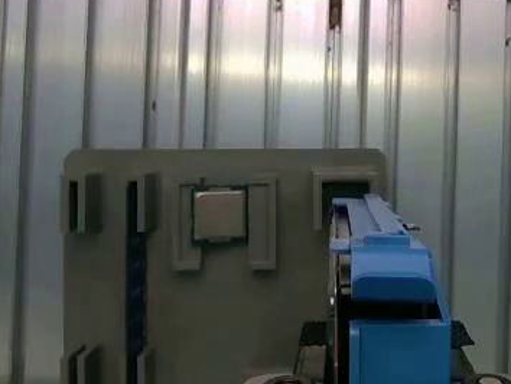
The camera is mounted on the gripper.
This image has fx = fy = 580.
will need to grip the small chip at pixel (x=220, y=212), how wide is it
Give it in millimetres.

32 millimetres

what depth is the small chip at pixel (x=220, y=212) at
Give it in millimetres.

360 millimetres

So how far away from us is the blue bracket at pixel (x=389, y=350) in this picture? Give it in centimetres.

11.7 centimetres

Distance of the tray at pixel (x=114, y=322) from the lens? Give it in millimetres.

361 millimetres

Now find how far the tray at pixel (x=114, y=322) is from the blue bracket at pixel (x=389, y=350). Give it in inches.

11.8 inches

